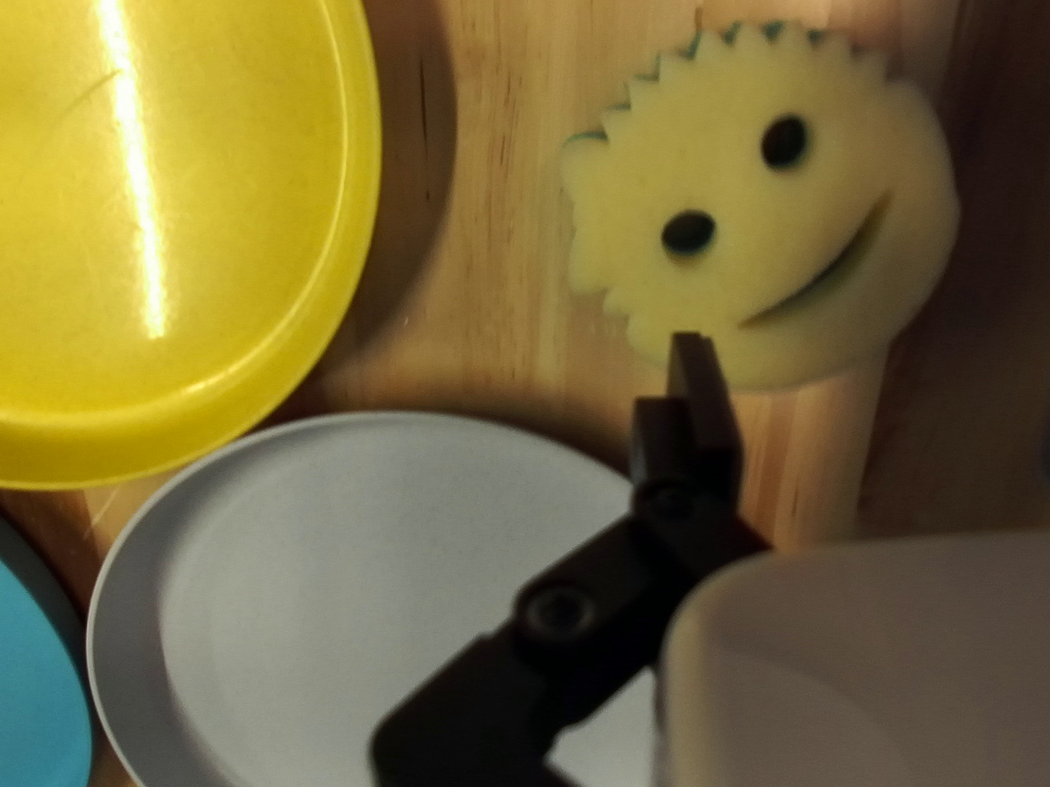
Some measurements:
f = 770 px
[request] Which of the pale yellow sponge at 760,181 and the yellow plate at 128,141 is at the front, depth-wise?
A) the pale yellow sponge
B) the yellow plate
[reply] A
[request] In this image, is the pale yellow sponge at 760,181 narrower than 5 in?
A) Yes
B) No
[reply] A
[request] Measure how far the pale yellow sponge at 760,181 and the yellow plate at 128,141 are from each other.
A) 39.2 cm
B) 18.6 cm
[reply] B
